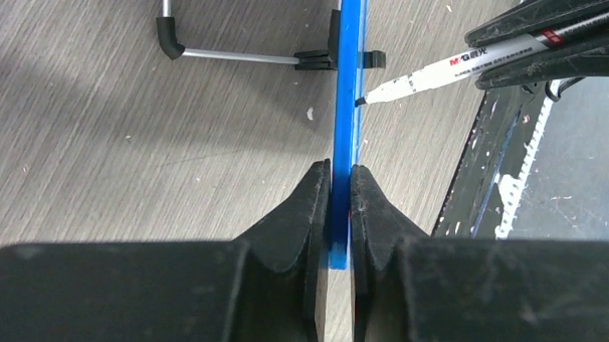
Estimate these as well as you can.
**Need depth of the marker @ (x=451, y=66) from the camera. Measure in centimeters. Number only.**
17.4

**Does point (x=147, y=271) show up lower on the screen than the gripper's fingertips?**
yes

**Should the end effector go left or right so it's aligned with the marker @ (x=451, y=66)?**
right

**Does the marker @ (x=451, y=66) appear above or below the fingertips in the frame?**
above

